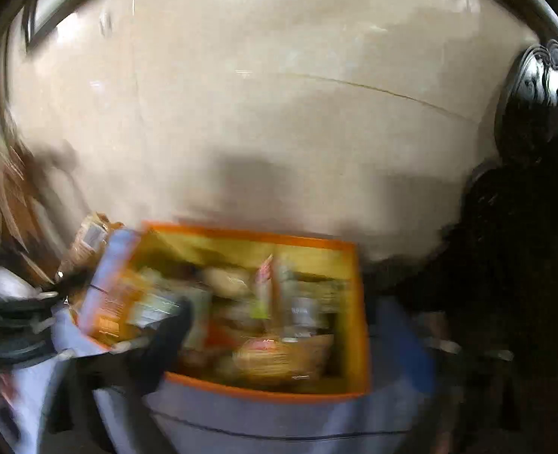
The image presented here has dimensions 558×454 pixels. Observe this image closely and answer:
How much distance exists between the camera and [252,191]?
0.384 meters

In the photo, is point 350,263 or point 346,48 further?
point 350,263

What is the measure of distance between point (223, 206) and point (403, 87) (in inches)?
13.83

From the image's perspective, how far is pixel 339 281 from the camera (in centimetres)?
39.6

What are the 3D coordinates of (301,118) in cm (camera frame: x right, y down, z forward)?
(3.0, -15.0, 29.5)

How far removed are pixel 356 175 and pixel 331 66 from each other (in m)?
0.163

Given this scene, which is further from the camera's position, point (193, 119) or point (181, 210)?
point (181, 210)

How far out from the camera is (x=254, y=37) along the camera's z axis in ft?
0.757

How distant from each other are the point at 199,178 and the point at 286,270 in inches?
8.83

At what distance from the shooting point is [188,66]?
10.39 inches

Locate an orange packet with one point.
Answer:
(112, 308)

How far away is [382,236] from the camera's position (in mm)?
381

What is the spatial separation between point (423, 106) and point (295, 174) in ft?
0.715

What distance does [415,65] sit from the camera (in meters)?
0.206

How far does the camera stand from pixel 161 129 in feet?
1.100

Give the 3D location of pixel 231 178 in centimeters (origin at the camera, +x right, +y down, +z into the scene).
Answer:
(-7.9, -8.1, 37.7)

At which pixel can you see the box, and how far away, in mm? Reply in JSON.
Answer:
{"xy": [356, 315], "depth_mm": 297}

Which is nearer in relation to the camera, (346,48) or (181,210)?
(346,48)

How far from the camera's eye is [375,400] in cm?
25.4
